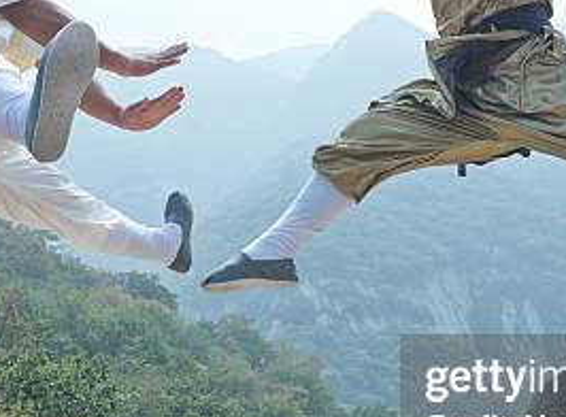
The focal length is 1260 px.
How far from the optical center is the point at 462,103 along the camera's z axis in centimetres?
398

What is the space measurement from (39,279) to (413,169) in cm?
5267

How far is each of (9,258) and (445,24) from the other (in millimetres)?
53282

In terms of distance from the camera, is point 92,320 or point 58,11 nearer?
point 58,11

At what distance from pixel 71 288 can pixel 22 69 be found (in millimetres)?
49522

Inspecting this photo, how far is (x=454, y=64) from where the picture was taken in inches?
156

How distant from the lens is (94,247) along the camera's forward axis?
152 inches

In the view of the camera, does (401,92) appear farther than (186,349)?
No

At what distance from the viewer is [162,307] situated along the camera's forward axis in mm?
56005

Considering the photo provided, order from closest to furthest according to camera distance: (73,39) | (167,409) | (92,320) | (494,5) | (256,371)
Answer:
(73,39) < (494,5) < (167,409) < (92,320) < (256,371)

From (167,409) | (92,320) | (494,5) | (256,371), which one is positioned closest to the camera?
(494,5)

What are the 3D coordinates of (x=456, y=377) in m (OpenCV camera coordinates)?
(1.08, 1.05, 7.82)

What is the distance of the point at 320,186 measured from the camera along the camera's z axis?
13.6 ft

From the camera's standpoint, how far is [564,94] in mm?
3773

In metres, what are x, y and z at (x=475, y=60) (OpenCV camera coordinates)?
(0.60, -0.46, 3.97)

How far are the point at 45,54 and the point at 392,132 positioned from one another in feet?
4.33

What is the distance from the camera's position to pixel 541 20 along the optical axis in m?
3.97

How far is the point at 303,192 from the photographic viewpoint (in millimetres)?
4163

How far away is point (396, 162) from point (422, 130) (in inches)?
5.1

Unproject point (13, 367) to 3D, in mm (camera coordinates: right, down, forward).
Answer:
(-6088, 3586, 28486)

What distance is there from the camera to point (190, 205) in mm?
3659

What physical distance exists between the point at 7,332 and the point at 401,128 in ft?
117
